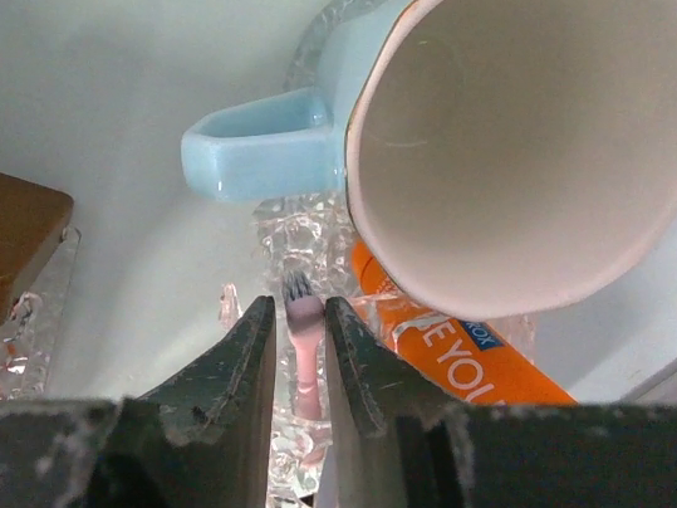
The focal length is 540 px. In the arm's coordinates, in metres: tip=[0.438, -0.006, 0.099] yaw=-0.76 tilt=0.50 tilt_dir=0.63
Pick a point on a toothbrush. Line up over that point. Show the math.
Toothbrush: at (305, 311)
Where the gripper would land: (298, 303)
Offset right in the image: about 0.001 m
Offset up in the image: about 0.005 m
Image right, in the arm's axes = (cos(yaw), sin(yaw)) = (cos(-0.76), sin(-0.76)) = (0.725, -0.689)
Image up, in the arm's axes = (-sin(yaw), cos(yaw)) = (0.689, 0.725)
Move = offset right * image right + offset up * image up = 0.001 * (0.725, -0.689) + 0.005 * (0.689, 0.725) = (0.004, 0.003) m
Goal = tip + move = (0.438, -0.006) + (0.004, 0.003) = (0.442, -0.003) m
Distance to move = sqrt(0.004^2 + 0.003^2) = 0.005 m
Lined up before the move (within 0.02 m)? 0.005 < 0.02, so yes
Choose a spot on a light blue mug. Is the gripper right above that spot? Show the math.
Light blue mug: at (505, 116)
Where the gripper would land: (298, 303)
Offset right in the image: about 0.069 m
Offset up in the image: about 0.045 m
Image right, in the arm's axes = (cos(yaw), sin(yaw)) = (cos(-0.76), sin(-0.76)) = (0.725, -0.689)
Image up, in the arm's axes = (-sin(yaw), cos(yaw)) = (0.689, 0.725)
Move = offset right * image right + offset up * image up = 0.069 * (0.725, -0.689) + 0.045 * (0.689, 0.725) = (0.081, -0.015) m
Goal = tip + move = (0.438, -0.006) + (0.081, -0.015) = (0.519, -0.021) m
Distance to move = sqrt(0.081^2 + (-0.015)^2) = 0.082 m
Lined up (within 0.02 m)? 0.082 >= 0.02, so no
